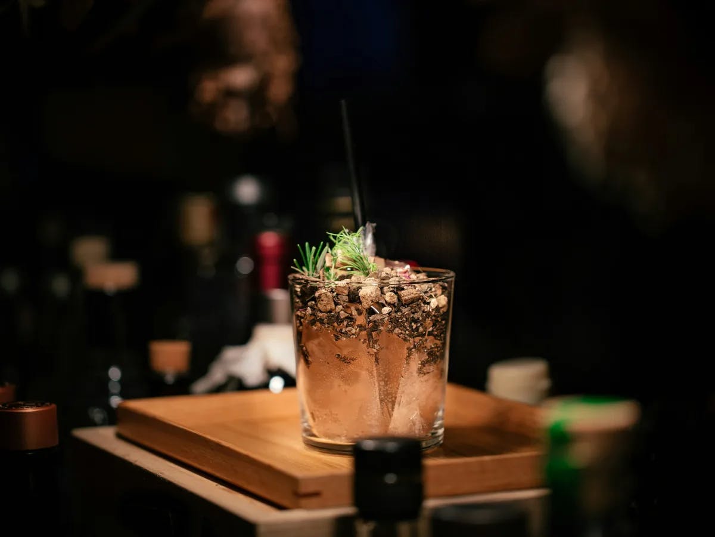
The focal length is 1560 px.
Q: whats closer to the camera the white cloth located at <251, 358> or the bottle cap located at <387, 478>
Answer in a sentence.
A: The closer one is the bottle cap.
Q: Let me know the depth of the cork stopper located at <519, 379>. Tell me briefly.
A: Somewhere near 93.0 cm.
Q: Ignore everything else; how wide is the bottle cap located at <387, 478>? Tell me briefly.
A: About 3.2 cm across.
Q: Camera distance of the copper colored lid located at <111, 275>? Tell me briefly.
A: 124.4 cm or so.
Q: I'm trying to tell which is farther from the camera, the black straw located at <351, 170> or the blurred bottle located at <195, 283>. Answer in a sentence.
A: The blurred bottle is further away.
